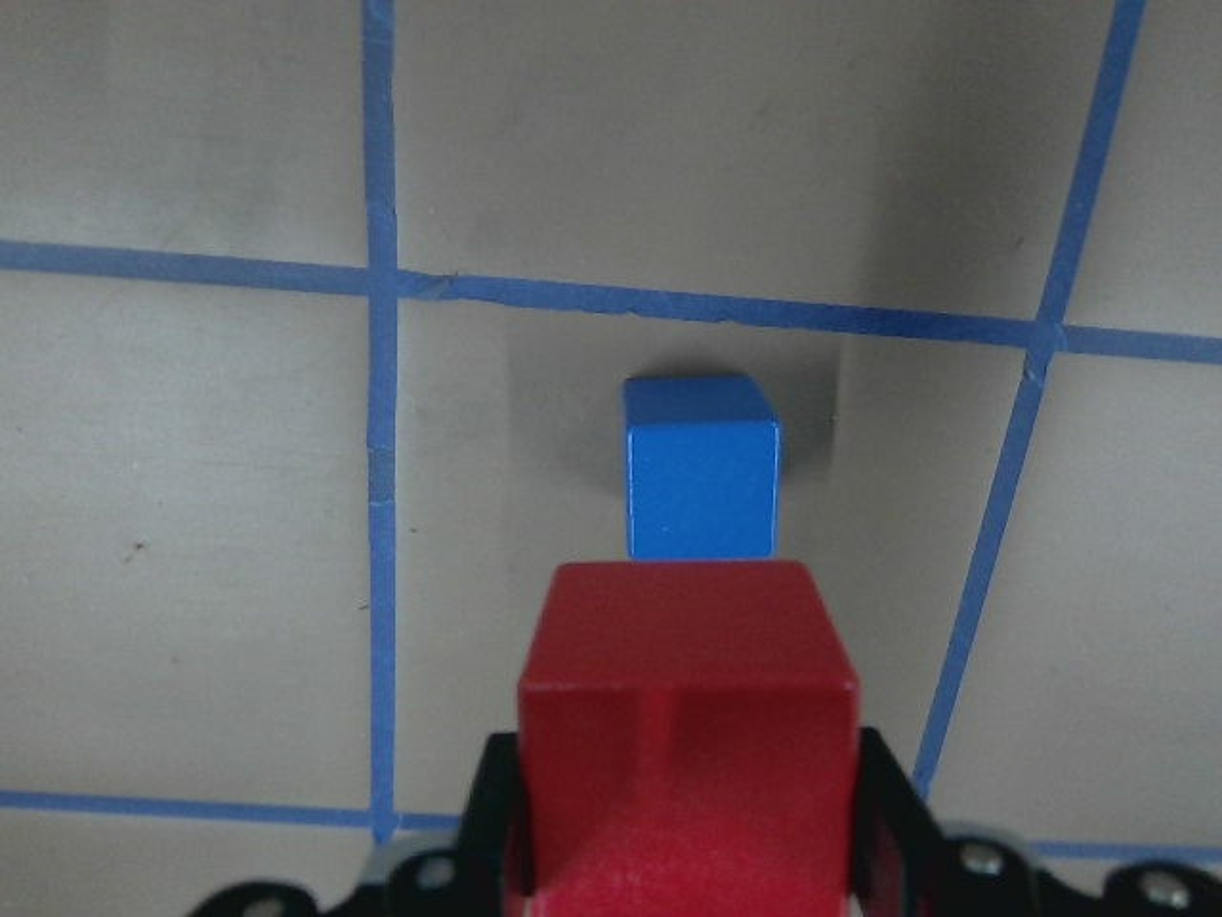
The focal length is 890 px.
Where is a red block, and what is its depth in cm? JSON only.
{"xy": [690, 688], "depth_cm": 12.6}
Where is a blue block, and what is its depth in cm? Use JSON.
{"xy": [701, 440], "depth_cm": 27.7}
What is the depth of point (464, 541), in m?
0.34
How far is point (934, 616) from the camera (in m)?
0.36
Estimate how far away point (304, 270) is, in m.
0.30
